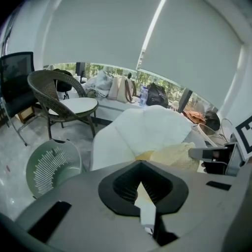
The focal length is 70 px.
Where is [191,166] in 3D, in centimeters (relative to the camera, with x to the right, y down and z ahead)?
(16.8, 11.0, 13.5)

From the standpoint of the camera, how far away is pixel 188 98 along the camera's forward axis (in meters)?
0.85

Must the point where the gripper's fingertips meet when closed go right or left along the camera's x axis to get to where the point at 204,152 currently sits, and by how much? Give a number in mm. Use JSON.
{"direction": "right", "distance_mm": 138}

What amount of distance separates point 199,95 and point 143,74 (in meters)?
0.94

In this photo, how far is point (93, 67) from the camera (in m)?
1.00

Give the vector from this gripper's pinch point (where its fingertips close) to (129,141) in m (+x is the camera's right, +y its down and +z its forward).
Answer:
(-0.007, 0.051, 0.383)

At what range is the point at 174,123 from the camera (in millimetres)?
526

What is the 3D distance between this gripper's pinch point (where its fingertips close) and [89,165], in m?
0.39

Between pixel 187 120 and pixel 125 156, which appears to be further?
pixel 187 120

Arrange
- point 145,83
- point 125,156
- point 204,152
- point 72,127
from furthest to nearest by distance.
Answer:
point 145,83
point 72,127
point 125,156
point 204,152

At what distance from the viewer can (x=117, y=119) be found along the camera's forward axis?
499 millimetres

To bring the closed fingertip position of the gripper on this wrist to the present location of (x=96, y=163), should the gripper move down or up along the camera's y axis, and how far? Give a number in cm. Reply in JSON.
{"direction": "down", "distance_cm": 13.8}

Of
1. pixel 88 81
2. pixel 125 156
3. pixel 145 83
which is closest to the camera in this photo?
pixel 125 156

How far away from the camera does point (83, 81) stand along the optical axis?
86.9cm

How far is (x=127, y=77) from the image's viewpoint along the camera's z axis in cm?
73.6

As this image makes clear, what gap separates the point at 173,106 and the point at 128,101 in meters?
0.57

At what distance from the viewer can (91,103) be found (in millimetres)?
581

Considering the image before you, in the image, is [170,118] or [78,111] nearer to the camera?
[78,111]

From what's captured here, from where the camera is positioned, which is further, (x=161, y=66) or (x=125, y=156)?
(x=161, y=66)

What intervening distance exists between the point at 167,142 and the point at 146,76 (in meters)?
1.07

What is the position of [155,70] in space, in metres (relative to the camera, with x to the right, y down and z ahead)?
(0.332, -0.668, 0.715)

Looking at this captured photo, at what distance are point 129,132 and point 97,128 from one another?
63.5 centimetres

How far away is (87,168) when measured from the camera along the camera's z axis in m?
0.57

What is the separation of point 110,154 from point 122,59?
0.97m

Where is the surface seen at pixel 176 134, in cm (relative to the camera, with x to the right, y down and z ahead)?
(40.2, 6.8, 51.6)

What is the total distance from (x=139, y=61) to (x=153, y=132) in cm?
81.4

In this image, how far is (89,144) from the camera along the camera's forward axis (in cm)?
76.3
